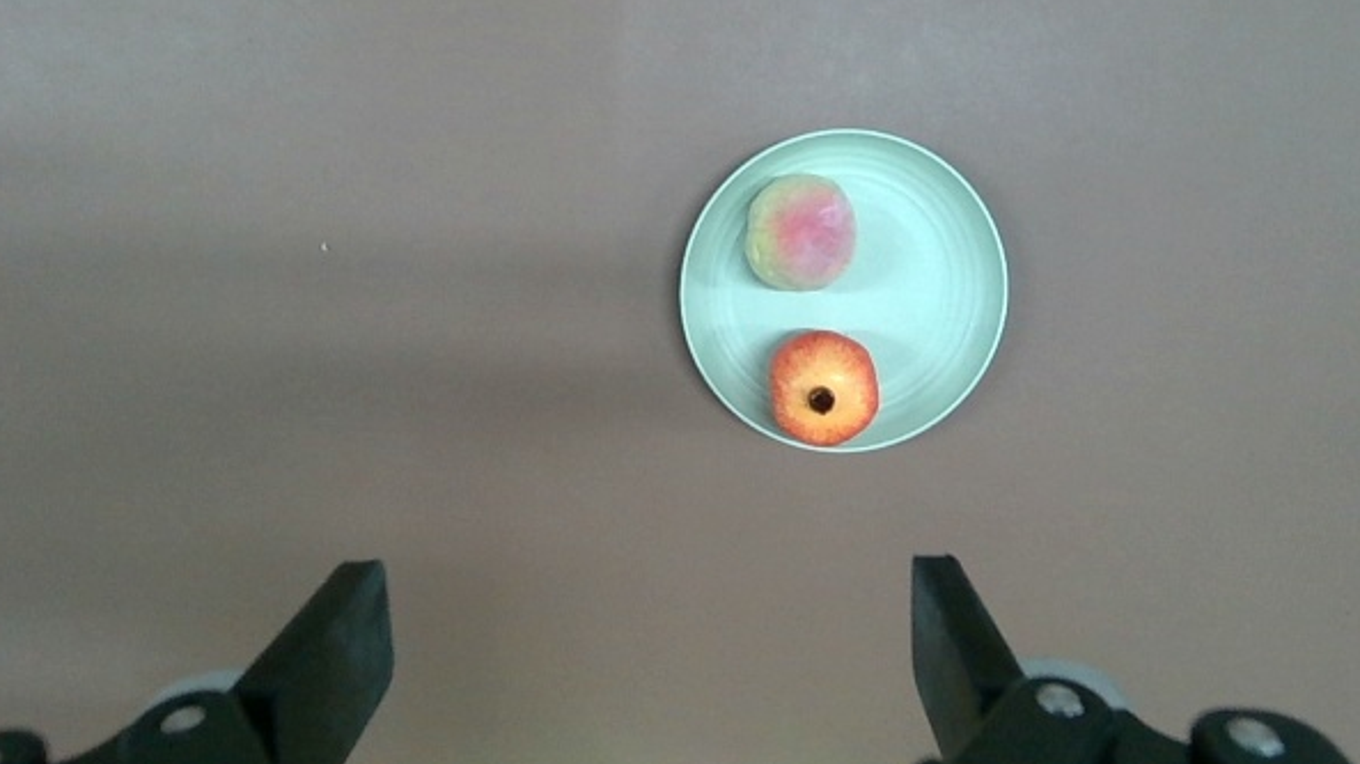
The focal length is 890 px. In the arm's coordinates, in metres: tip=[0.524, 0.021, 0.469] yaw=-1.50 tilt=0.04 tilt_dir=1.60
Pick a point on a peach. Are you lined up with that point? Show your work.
Peach: at (799, 225)
Where the gripper would land: (714, 262)
Error right in the picture ~ 0.054 m
Error up in the picture ~ 0.030 m
Picture right, in the arm's axes = (cos(yaw), sin(yaw)) = (cos(-1.50), sin(-1.50)) = (0.071, -0.997)
Picture up, in the arm's axes = (-sin(yaw), cos(yaw)) = (0.997, 0.071)
Move = error right * picture right + error up * picture up = 0.054 * (0.071, -0.997) + 0.030 * (0.997, 0.071) = (0.034, -0.052) m
Target = tip + move = (0.524, 0.021) + (0.034, -0.052) = (0.558, -0.031) m
Length of the move = sqrt(0.034**2 + (-0.052)**2) = 0.062 m
Lined up (within 0.02 m)? 0.062 >= 0.02, so no
